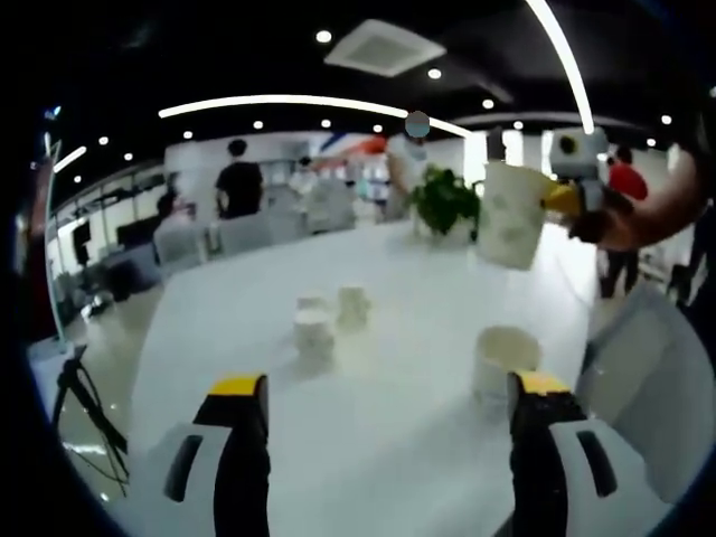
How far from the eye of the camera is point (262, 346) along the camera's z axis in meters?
0.371

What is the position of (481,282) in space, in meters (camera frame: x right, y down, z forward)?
(0.263, 0.019, 0.596)

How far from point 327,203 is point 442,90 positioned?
124.88 inches

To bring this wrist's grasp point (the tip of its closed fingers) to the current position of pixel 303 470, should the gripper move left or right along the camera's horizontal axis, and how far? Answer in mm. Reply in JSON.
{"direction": "left", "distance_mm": 78}

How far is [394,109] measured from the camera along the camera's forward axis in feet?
12.169

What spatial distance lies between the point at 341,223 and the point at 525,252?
2.444 metres

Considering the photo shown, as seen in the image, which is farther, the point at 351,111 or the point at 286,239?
the point at 351,111

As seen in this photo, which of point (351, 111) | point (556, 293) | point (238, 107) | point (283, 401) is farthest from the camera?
point (351, 111)

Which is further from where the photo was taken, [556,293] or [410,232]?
[410,232]

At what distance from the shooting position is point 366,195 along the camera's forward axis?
560.8 cm

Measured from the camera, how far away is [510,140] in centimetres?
430.0

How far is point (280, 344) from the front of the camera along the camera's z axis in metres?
0.380

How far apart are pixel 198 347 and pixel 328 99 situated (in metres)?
3.987

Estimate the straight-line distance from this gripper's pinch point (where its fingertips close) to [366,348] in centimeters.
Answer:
25.7

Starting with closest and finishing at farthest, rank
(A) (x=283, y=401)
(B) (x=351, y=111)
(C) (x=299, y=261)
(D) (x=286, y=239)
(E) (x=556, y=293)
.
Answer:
(A) (x=283, y=401)
(E) (x=556, y=293)
(C) (x=299, y=261)
(D) (x=286, y=239)
(B) (x=351, y=111)

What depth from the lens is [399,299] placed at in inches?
20.91

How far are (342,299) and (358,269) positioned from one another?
0.340 metres

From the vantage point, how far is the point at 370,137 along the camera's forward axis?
5.388m

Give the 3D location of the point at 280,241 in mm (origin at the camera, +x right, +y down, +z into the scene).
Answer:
(-530, -177, 1145)

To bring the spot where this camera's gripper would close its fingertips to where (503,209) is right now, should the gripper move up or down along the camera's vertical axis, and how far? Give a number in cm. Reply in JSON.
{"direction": "up", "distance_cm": 10.3}

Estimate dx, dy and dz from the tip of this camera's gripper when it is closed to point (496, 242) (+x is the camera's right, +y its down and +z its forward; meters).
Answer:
(0.096, -0.078, 0.056)

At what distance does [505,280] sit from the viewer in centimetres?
60.1

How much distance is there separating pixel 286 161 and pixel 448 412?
542.0cm

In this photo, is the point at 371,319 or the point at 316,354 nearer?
the point at 316,354

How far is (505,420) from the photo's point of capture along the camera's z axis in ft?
0.710

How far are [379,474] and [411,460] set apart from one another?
1.41 inches

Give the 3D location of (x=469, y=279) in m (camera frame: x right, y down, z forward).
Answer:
(0.237, 0.010, 0.624)
